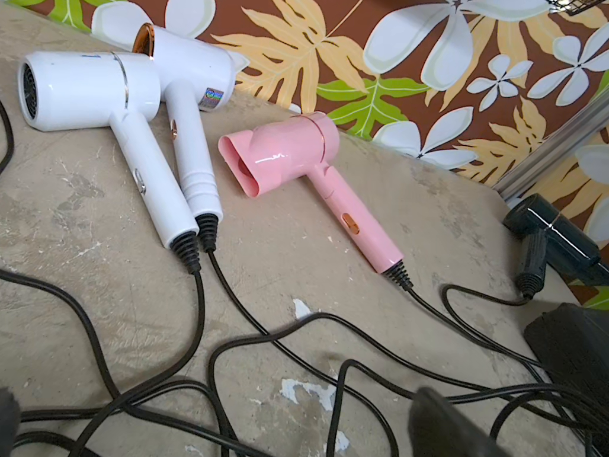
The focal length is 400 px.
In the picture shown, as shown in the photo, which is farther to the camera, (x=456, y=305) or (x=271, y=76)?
(x=271, y=76)

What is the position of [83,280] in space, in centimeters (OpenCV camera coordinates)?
(-16.2, 3.6, 26.8)

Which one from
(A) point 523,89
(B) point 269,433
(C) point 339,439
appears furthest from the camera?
(A) point 523,89

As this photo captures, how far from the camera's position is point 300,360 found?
1.123 ft

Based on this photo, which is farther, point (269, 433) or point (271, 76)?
point (271, 76)

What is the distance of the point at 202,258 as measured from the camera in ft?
1.128

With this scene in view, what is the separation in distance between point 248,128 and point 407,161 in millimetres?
333

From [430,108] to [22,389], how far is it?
71.1 cm

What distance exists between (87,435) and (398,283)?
349mm

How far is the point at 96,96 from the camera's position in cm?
31.3

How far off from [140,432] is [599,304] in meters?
0.796

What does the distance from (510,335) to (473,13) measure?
422 millimetres

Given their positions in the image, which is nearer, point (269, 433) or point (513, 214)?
point (269, 433)

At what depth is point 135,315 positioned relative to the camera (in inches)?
11.00

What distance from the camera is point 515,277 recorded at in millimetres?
671

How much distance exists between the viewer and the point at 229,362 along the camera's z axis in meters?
0.305

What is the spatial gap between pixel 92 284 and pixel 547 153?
0.874 m

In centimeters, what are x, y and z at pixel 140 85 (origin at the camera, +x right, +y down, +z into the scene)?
(-15.5, -12.6, 34.3)

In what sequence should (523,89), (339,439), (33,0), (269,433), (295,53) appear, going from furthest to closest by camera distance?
(523,89)
(295,53)
(33,0)
(339,439)
(269,433)

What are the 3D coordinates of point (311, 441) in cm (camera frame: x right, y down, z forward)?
(0.1, 14.3, 31.1)

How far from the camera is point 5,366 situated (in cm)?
21.2

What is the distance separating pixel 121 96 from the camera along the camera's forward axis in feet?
1.083

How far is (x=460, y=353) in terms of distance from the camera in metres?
0.481
